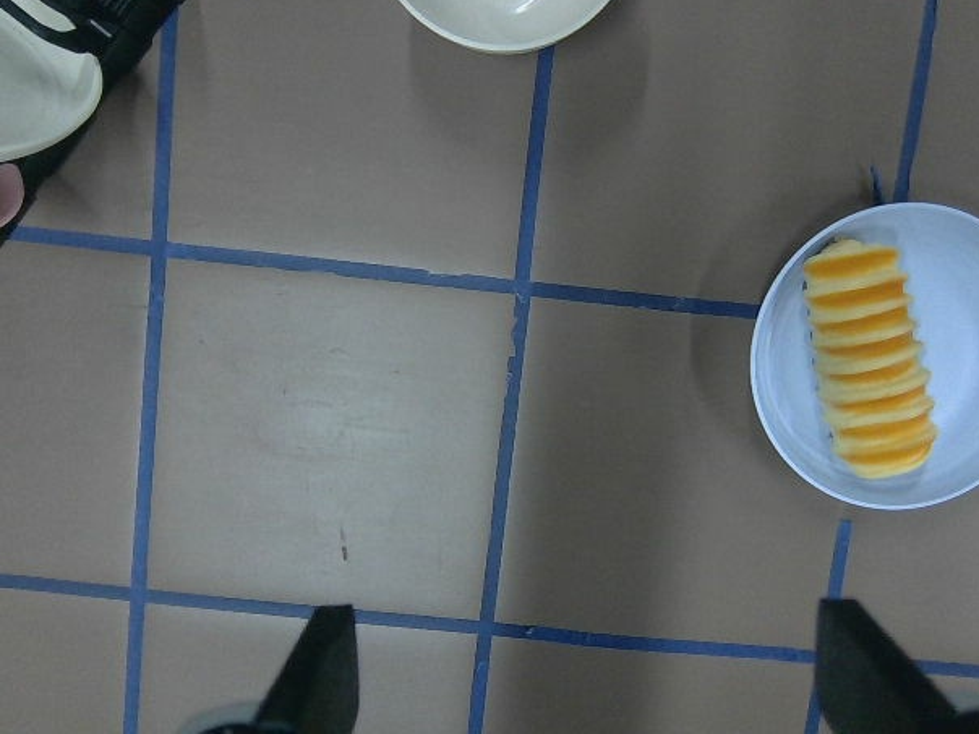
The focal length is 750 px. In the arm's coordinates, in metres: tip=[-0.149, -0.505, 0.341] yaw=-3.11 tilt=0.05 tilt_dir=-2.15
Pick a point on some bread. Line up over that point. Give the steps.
Bread: pixel (872, 381)
Going straight down, the gripper lands at: (530, 396)
Offset right in the picture ≈ 0.212 m
Offset up in the picture ≈ 0.010 m
Picture right, in the arm's axes = (cos(yaw), sin(yaw)) = (cos(-3.11), sin(-3.11)) = (-1.000, -0.032)
Picture up, in the arm's axes = (-sin(yaw), cos(yaw)) = (0.032, -1.000)
Move = offset right * picture right + offset up * picture up = 0.212 * (-1.000, -0.032) + 0.010 * (0.032, -1.000) = (-0.212, -0.017) m
Target = tip + move = (-0.149, -0.505) + (-0.212, -0.017) = (-0.361, -0.522) m
Length of the move = sqrt((-0.212)^2 + (-0.017)^2) = 0.213 m
Lined up before the move (within 0.02 m)? 0.213 >= 0.02, so no
